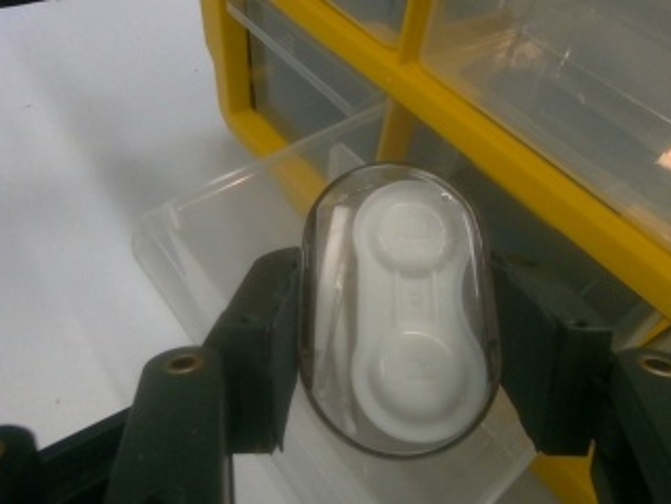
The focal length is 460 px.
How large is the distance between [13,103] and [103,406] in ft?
0.75

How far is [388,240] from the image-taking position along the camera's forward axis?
81 millimetres

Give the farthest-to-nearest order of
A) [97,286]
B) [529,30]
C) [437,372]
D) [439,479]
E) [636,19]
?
[97,286], [439,479], [529,30], [636,19], [437,372]

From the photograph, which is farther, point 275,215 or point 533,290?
point 275,215

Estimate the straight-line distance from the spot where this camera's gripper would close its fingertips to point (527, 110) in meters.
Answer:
0.08

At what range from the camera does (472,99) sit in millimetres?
154

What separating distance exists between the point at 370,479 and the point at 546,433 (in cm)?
13.9

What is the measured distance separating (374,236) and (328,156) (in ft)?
0.32

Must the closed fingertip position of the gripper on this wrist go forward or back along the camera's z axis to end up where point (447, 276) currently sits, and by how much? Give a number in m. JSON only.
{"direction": "back", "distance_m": 0.032}

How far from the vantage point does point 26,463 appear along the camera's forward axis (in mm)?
55

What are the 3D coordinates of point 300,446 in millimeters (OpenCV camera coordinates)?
(-15, 84, 198)

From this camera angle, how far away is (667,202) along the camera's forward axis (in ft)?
0.39

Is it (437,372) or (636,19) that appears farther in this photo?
(636,19)

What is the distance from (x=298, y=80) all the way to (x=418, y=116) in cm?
8.9

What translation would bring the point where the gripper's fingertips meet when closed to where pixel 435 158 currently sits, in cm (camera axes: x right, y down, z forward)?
(2.6, -4.4, 6.8)

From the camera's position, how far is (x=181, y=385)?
62 mm

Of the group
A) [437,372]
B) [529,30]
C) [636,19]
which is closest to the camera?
[437,372]

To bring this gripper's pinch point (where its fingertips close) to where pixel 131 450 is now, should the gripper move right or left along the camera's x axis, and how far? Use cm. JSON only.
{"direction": "left", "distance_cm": 3.6}

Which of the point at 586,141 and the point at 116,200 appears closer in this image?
the point at 586,141

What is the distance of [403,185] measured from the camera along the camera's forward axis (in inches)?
3.35

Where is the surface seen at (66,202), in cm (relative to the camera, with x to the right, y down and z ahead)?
(-15.4, -2.8, 26.7)

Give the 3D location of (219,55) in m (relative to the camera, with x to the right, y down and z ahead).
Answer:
(-0.067, -0.113, 0.264)

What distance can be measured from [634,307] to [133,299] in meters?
0.22

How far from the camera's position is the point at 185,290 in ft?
0.78

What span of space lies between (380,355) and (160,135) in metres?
0.28

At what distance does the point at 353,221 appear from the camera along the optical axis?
0.09 m

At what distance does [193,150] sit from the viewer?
11.88 inches
